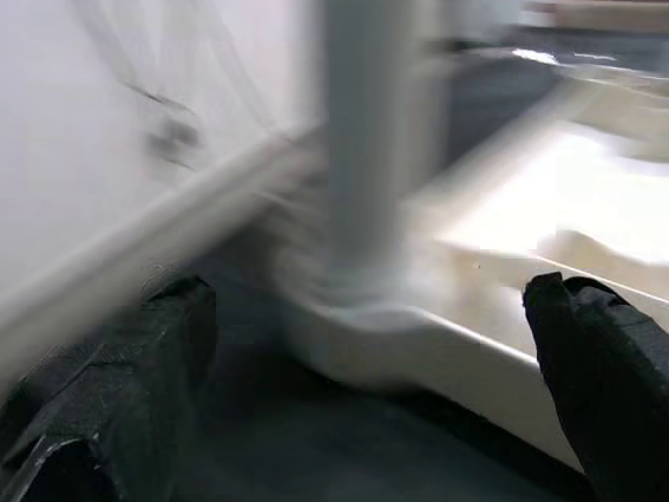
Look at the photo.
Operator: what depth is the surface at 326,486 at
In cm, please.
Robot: 15.2
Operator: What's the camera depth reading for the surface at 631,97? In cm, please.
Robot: 35.7
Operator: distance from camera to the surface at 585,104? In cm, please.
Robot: 37.7
